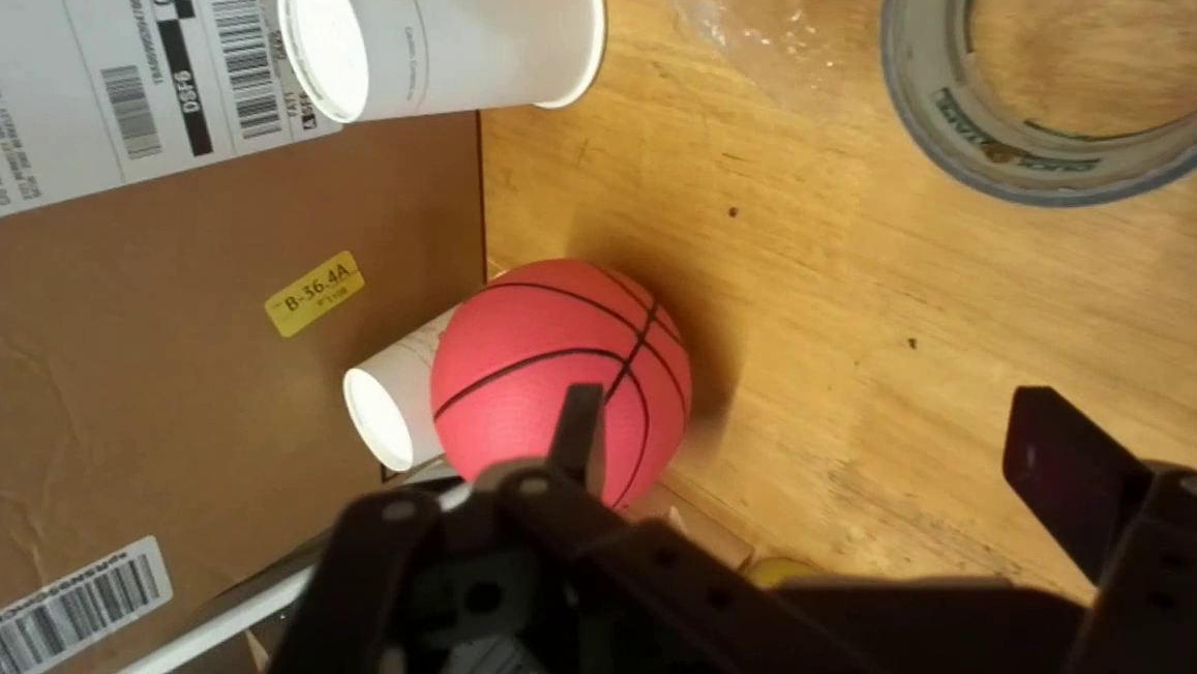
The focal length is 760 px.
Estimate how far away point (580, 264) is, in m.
0.333
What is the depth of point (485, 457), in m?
0.306
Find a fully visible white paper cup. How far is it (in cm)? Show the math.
Location: (445, 27)
Edges: (282, 34), (605, 11)
Span in the image = sqrt((605 - 282)**2 + (34 - 11)**2) = 324 px
Actual span ~ 13.0 cm
Depth = focal length * actual span / span in the image = 760 * 13.0 / 324 = 30.5 cm
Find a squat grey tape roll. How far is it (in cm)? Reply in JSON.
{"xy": [926, 64], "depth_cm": 21.3}
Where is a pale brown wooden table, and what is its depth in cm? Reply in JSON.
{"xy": [828, 260], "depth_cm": 30.4}
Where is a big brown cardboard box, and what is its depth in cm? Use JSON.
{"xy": [239, 343], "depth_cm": 35.3}
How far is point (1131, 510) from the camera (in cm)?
11.9
